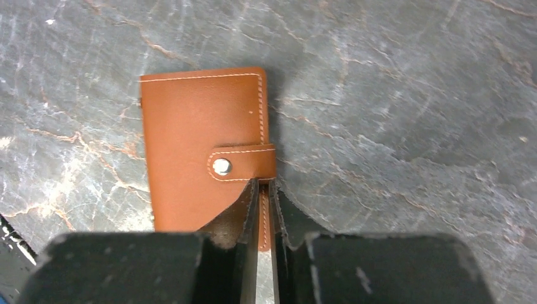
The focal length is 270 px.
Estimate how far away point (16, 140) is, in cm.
21.3
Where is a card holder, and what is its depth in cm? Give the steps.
Location: (209, 148)
Opposite edges: (147, 167), (275, 156)
Span in the image = √((275 - 147)² + (167 - 156)²) = 128 px
Actual span ≈ 7.7 cm
Distance = focal length · actual span / span in the image = 270 · 7.7 / 128 = 16.2 cm
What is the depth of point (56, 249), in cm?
3.3
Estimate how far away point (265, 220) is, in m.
0.154
